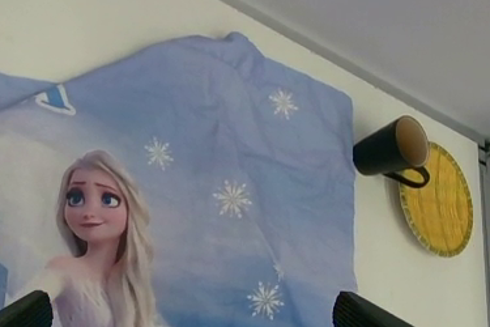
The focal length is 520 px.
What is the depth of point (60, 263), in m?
0.455
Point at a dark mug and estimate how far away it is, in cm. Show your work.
Position in the image: (397, 147)
Opposite edges: (353, 151), (429, 151)
Apparent span = 429 − 353 = 76 px
Actual span ≈ 9.6 cm
Distance from the camera = focal length × actual span ÷ apparent span = 520 × 9.6 ÷ 76 = 65.7 cm
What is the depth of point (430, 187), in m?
0.783
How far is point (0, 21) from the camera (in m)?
0.467
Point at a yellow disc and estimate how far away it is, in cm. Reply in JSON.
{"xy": [438, 209], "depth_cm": 78.3}
